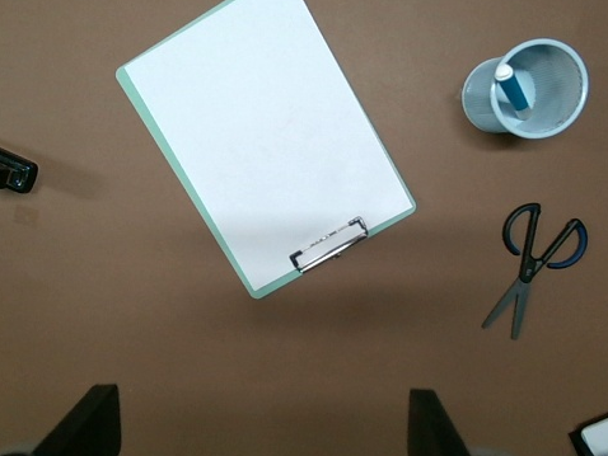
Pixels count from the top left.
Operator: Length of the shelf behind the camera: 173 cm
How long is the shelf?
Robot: The shelf is 173 cm long.
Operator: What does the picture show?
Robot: A brown surface seen from above with a clipboard holding white paper, open scissors, a mesh cup with a marker in it, and a few partly visible dark objects at the edges.
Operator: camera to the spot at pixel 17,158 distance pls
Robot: approx. 56.1 centimetres
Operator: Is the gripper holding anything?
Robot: No, the gripper isn't holding or touching anything.
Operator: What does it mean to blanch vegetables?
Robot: Boil briefly, then cool in ice water.
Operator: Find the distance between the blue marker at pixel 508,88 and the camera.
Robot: approx. 46.0 centimetres
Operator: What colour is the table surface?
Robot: The surface is brown.
